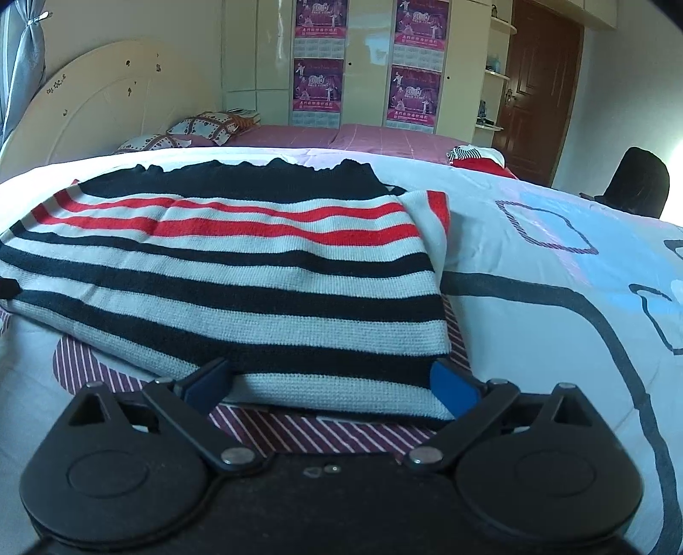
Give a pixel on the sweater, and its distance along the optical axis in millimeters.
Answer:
[235, 290], 182 millimeters

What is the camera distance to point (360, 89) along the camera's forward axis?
7.047 ft

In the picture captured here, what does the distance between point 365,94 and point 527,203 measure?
2.323 meters

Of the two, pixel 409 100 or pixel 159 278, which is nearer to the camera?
pixel 159 278

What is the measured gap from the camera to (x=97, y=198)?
11.39 inches

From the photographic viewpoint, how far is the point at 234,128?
163.3 centimetres

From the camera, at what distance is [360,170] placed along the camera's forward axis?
336mm

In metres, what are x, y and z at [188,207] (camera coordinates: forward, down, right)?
(0.247, -0.073, -0.123)

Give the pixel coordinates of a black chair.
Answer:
(640, 179)

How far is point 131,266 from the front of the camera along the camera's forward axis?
19.5 centimetres

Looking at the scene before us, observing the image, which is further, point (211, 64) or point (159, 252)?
point (211, 64)

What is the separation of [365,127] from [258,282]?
1901 millimetres

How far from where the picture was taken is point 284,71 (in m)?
2.078

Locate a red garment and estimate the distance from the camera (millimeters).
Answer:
[478,162], 1237 millimeters

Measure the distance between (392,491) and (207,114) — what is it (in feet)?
6.725

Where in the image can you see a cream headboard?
(86, 98)

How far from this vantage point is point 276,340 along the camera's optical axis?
0.160 meters

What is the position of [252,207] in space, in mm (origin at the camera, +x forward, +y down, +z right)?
(259, -73, -68)

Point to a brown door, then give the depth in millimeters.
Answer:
(542, 86), 2133 millimeters

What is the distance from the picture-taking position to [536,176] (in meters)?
2.779

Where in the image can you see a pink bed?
(363, 137)

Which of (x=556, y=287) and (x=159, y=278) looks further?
(x=556, y=287)

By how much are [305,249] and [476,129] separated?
294.9 cm
